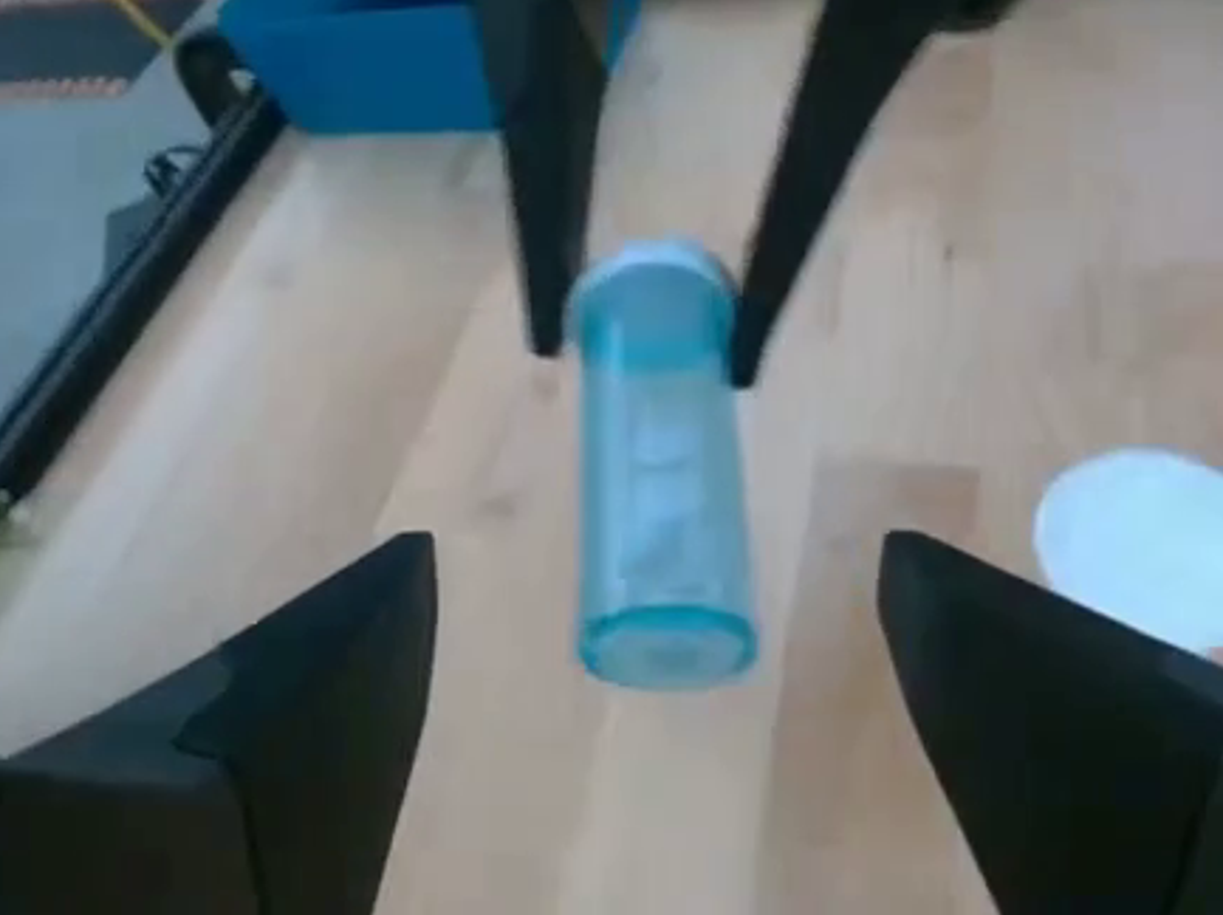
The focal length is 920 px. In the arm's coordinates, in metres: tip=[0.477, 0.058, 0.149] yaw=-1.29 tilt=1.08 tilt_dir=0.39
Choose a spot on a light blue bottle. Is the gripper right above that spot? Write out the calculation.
Light blue bottle: at (651, 309)
Going straight down, the gripper lands at: (665, 576)
Offset right in the picture ≈ 0.001 m
Offset up in the picture ≈ 0.043 m
Picture right, in the arm's axes = (cos(yaw), sin(yaw)) = (cos(-1.29), sin(-1.29)) = (0.277, -0.961)
Picture up, in the arm's axes = (-sin(yaw), cos(yaw)) = (0.961, 0.277)
Move = offset right * picture right + offset up * picture up = 0.001 * (0.277, -0.961) + 0.043 * (0.961, 0.277) = (0.042, 0.011) m
New position = tip + move = (0.477, 0.058) + (0.042, 0.011) = (0.519, 0.069) m
Length of the move = sqrt(0.042^2 + 0.011^2) = 0.043 m
Lined up (within 0.02 m)? 0.043 >= 0.02, so no
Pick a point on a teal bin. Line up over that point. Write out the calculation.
Teal bin: at (351, 32)
Going straight down, the gripper lands at: (665, 576)
Offset right in the picture ≈ -0.132 m
Offset up in the picture ≈ 0.345 m
Picture right, in the arm's axes = (cos(yaw), sin(yaw)) = (cos(-1.29), sin(-1.29)) = (0.277, -0.961)
Picture up, in the arm's axes = (-sin(yaw), cos(yaw)) = (0.961, 0.277)
Move = offset right * picture right + offset up * picture up = -0.132 * (0.277, -0.961) + 0.345 * (0.961, 0.277) = (0.295, 0.222) m
New position = tip + move = (0.477, 0.058) + (0.295, 0.222) = (0.772, 0.280) m
Length of the move = sqrt(0.295^2 + 0.222^2) = 0.369 m
Lined up already (within 0.02 m)? 0.369 >= 0.02, so no
